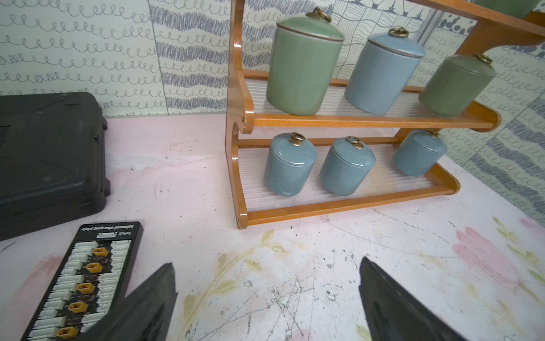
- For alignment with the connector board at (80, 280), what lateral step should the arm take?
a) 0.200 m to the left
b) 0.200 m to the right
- a
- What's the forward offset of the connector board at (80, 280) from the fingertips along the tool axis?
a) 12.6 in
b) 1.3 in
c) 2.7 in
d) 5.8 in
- c
